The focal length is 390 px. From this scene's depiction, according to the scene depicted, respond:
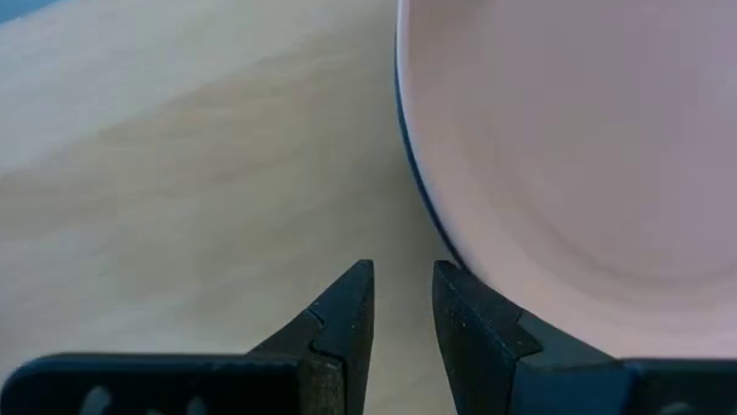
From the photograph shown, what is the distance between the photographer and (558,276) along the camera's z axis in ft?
0.412

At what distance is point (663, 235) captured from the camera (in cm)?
13.3

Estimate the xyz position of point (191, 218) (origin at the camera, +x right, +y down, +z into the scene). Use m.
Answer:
(-0.061, 0.004, 0.136)

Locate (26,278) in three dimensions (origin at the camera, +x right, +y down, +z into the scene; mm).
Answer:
(-116, 24, 132)

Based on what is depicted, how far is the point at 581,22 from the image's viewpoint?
134 millimetres

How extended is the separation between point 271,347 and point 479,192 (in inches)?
3.36

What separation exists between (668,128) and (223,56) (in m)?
0.159

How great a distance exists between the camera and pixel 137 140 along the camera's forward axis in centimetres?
13.7

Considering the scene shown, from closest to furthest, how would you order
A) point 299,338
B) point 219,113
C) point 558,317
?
point 299,338 < point 558,317 < point 219,113

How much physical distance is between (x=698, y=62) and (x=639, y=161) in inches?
1.68

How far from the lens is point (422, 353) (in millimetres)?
138

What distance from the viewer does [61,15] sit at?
5.46 inches

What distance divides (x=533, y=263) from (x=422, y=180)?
0.047 m

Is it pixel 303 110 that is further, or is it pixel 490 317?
pixel 303 110

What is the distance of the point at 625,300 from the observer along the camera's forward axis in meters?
0.127

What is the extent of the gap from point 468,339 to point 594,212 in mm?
85

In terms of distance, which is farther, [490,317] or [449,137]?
[449,137]

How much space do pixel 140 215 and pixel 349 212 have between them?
0.236 feet

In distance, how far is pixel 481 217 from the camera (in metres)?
0.123

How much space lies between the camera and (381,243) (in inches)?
5.49

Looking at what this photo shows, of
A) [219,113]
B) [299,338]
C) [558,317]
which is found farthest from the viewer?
[219,113]

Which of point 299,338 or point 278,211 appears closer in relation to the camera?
point 299,338

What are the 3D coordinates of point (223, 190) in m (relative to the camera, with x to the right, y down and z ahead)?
(-0.051, -0.006, 0.138)
